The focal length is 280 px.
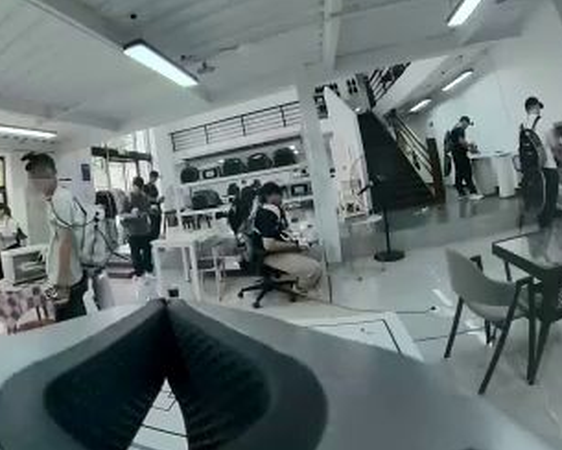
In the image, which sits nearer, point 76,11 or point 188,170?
point 76,11

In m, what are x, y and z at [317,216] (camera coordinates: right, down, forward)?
(0.545, -0.118, 4.392)

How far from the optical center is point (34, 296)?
1626 millimetres

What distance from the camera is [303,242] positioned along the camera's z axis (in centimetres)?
312.3

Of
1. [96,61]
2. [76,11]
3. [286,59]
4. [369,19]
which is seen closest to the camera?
[76,11]

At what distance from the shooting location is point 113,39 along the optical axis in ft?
5.628

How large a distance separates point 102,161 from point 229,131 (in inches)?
102.89

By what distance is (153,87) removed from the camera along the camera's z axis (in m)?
3.297

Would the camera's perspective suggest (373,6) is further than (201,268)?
No

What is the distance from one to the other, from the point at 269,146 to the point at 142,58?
2.368 metres

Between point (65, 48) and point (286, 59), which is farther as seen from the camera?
point (286, 59)

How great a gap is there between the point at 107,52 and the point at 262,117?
374.3 centimetres

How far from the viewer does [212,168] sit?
4.057 meters

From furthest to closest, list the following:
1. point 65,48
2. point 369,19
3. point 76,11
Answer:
point 369,19 > point 65,48 > point 76,11

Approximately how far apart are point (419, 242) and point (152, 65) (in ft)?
14.779

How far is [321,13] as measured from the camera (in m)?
2.674

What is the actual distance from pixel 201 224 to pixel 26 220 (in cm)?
315.1

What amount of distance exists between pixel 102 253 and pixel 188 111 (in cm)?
331.5

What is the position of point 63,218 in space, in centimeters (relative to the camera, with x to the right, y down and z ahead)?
(-132.6, 1.8, 139.2)

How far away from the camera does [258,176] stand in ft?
13.069

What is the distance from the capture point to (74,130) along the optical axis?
3.636 m

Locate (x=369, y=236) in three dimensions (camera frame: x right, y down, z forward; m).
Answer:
(1.364, 0.200, 4.626)

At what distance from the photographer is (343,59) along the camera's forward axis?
13.338 ft
